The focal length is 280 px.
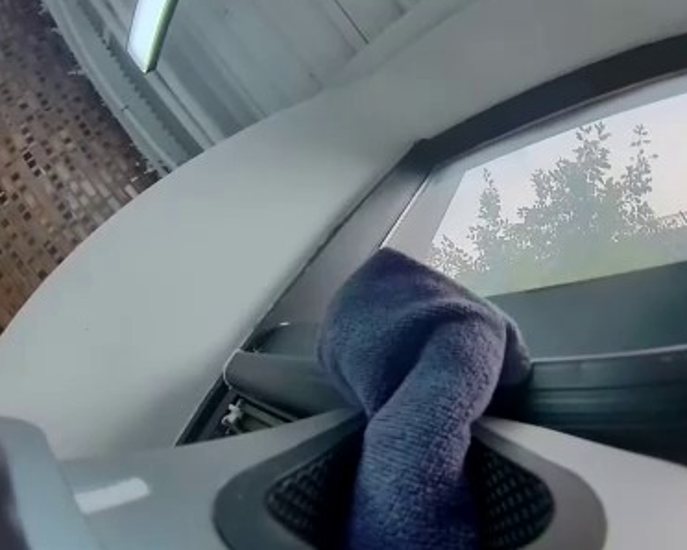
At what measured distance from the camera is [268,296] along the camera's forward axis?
0.493 m

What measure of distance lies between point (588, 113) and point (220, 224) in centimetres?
89.6

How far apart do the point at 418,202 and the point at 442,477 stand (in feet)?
2.449

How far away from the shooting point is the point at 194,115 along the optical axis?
1375mm

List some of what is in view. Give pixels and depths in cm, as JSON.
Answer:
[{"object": "cloth", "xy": [412, 370], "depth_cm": 9.4}]

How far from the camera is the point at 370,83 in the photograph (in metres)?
0.824

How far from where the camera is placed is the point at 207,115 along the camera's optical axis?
55.73 inches

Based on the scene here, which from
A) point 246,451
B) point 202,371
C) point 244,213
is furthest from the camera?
point 244,213

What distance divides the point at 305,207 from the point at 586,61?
804mm

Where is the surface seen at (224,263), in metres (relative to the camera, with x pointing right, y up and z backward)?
(-0.196, 0.020, -0.462)

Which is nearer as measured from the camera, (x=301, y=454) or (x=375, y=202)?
(x=301, y=454)

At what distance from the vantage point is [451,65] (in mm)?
660

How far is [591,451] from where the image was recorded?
49mm

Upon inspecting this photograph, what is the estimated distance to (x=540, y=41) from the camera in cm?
48.1

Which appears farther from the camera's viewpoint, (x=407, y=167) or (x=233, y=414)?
(x=407, y=167)

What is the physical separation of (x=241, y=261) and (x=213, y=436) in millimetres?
271

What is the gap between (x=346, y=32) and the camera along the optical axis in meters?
0.962

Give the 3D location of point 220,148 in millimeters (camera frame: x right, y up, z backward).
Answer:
(-231, 227, -492)
